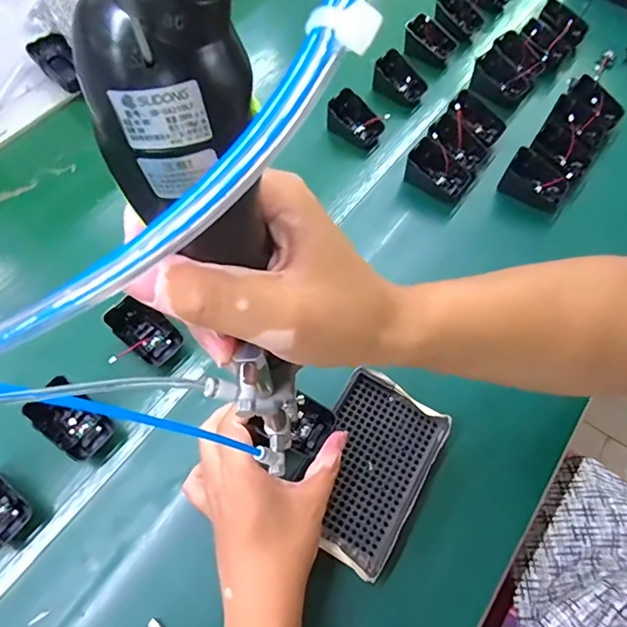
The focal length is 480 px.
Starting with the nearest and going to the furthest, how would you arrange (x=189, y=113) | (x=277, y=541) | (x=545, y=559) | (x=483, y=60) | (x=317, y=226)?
(x=189, y=113) → (x=317, y=226) → (x=277, y=541) → (x=545, y=559) → (x=483, y=60)

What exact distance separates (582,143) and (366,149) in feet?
0.82

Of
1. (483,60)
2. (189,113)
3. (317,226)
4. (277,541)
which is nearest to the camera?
(189,113)

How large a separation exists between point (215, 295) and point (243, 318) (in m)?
0.01

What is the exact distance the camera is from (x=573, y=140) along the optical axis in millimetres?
545

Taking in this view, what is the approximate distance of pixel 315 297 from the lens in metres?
0.19

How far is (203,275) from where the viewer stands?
0.17 meters

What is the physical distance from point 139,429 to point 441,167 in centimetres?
41.3

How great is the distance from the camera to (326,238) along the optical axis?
0.21 meters

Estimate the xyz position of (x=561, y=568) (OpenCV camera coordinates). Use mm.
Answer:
(227, 233, 437)

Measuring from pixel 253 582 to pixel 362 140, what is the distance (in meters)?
0.48

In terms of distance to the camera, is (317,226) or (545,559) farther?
(545,559)

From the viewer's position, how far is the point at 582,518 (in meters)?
0.47

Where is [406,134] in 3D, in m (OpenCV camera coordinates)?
(0.115, -0.223, 0.594)

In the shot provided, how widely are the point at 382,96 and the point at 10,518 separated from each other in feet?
1.99

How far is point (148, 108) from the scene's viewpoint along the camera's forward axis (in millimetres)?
124

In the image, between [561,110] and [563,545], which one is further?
[561,110]

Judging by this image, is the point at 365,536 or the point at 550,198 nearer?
the point at 365,536

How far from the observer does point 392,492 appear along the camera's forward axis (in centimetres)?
38.9

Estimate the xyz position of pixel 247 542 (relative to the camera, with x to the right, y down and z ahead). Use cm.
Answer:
(-4.4, 15.1, 31.7)

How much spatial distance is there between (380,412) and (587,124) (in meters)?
0.44

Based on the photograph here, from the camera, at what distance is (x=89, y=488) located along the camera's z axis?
0.41m

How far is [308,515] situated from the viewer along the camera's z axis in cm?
34.0
